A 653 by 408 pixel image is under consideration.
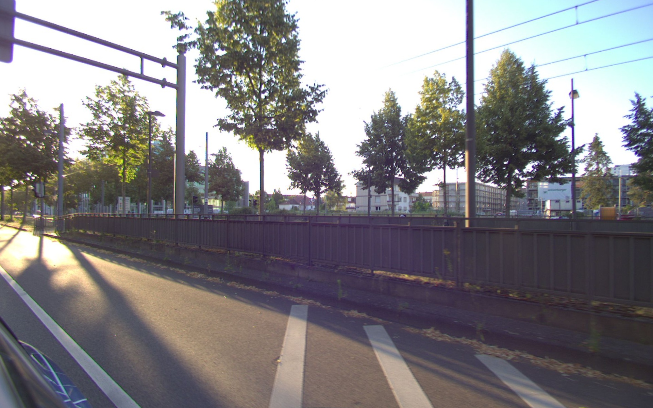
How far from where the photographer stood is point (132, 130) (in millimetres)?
14181

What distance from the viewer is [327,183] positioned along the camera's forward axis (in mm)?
38234

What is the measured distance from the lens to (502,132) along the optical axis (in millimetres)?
22523

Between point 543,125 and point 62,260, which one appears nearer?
point 62,260

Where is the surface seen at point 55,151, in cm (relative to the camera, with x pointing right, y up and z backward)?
(-2103, 393, -2685)

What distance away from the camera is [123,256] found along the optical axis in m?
11.1

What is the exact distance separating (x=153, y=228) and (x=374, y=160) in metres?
23.2

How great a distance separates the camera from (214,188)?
49.4 meters

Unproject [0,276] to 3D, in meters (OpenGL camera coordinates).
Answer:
(-7.48, -1.68, -7.91)

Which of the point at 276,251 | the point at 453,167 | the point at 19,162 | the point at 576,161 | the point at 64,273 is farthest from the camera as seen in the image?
the point at 19,162

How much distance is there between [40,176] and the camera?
91.4 ft

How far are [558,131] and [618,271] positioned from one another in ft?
83.7

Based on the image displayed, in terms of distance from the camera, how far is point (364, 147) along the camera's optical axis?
29247 millimetres

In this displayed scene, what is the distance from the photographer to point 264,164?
8.42 metres

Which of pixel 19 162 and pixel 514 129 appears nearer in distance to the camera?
pixel 514 129

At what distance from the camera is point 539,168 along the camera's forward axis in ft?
78.8

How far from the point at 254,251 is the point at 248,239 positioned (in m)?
0.30

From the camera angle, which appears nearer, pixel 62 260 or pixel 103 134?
pixel 62 260

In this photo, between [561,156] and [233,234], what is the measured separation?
966 inches

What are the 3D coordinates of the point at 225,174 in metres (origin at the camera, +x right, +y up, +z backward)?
(-15.13, 4.30, -53.73)

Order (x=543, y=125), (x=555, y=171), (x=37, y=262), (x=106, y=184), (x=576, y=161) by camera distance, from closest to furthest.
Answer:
(x=37, y=262) → (x=576, y=161) → (x=543, y=125) → (x=555, y=171) → (x=106, y=184)

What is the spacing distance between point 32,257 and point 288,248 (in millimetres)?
9913

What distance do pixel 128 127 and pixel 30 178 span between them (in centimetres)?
2288
